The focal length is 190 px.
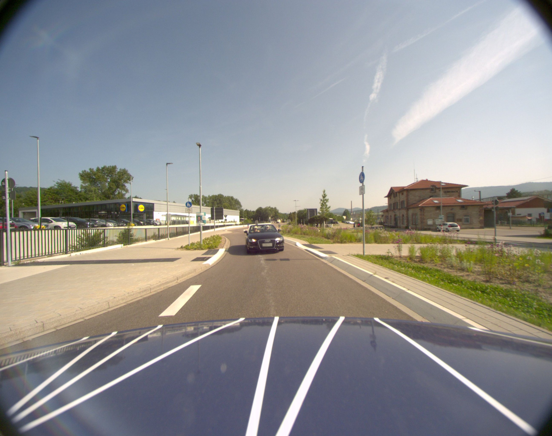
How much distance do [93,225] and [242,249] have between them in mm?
23115

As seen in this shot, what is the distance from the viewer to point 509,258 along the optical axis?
7.76m

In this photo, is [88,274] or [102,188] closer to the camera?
[88,274]

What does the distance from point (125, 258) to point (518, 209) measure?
9007cm

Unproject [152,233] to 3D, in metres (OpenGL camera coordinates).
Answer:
(-11.28, -1.21, -17.50)

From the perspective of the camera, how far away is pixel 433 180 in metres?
42.9

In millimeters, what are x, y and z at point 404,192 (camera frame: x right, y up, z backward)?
(28416, 6160, -43149)

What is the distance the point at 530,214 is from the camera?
5530 centimetres

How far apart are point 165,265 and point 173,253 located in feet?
12.6

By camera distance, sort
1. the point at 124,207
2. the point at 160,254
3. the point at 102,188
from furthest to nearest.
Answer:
1. the point at 102,188
2. the point at 124,207
3. the point at 160,254

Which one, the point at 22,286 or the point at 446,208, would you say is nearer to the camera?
the point at 22,286

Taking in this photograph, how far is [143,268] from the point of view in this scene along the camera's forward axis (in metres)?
6.85

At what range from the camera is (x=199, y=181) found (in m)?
12.0

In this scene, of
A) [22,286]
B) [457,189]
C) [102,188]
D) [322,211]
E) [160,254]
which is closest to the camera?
[22,286]

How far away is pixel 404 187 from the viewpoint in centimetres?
4240

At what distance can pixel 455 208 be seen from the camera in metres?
34.4

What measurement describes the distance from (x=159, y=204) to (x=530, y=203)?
106213 mm

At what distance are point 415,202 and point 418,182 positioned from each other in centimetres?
557

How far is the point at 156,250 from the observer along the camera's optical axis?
12.2 metres

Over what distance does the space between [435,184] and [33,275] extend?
177 ft

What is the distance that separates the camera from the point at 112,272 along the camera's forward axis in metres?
6.34

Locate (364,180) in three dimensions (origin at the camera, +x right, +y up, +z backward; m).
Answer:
(3.01, 1.35, -6.66)

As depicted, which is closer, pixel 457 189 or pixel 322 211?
pixel 322 211
